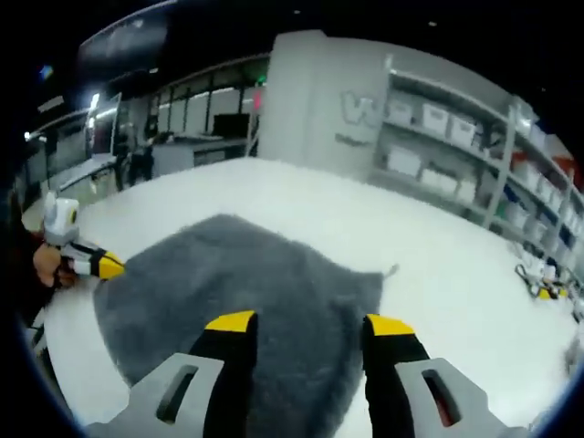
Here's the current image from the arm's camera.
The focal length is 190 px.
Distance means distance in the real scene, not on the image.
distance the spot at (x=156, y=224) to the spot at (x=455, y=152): 3.23 m.
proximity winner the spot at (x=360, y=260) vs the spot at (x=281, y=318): The spot at (x=281, y=318).
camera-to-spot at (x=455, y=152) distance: 2.02 m.
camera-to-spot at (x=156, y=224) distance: 0.35 m.
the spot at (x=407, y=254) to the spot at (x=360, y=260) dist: 0.14 m.
